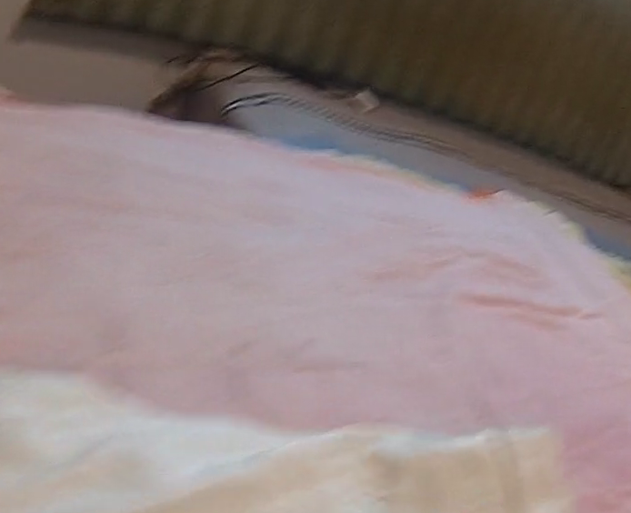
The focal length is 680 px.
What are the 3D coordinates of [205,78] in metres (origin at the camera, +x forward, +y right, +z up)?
(1.365, -0.218, 0.370)

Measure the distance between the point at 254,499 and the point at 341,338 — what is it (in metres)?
0.198

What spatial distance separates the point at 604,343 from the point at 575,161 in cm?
148.0

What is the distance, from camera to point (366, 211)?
694 millimetres

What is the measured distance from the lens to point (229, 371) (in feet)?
1.214

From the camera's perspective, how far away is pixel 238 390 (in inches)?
14.04

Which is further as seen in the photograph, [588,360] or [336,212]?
[336,212]

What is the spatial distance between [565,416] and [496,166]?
1.372m

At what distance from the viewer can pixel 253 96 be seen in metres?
1.234

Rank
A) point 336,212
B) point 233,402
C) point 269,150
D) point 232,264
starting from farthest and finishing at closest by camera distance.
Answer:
point 269,150 → point 336,212 → point 232,264 → point 233,402

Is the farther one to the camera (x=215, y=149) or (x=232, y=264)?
(x=215, y=149)

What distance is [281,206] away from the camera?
0.624 m

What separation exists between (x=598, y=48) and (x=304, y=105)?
103.2 cm

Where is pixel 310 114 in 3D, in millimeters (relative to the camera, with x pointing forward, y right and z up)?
(1244, -6, 263)

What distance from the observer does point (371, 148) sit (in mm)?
1198

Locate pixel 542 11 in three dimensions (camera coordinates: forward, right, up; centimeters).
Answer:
(167.9, 60.5, 67.1)

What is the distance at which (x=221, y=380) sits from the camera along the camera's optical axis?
35.8cm

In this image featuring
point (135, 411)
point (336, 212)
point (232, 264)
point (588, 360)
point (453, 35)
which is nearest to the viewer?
point (135, 411)

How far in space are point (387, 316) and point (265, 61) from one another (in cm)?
117.8

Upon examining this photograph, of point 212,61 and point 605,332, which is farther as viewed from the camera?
point 212,61

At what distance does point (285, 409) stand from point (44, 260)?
0.581ft

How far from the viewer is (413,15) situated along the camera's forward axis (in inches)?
63.14

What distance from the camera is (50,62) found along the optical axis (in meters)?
1.397
